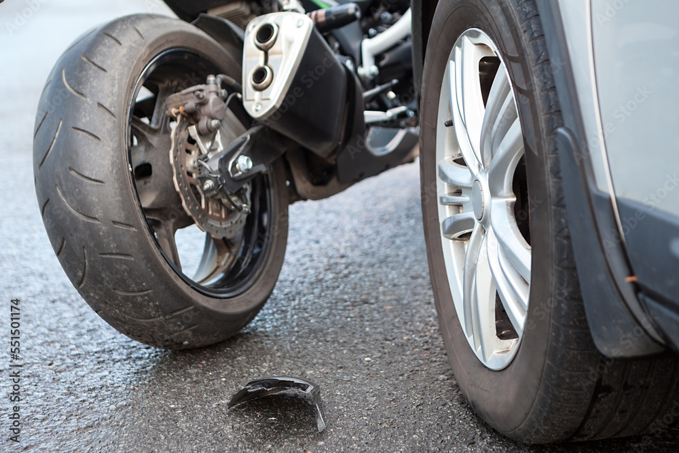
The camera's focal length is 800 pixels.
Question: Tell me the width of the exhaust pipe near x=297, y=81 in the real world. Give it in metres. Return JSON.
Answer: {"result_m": 0.20}

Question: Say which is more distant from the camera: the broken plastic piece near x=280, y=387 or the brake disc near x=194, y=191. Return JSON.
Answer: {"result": "brake disc"}

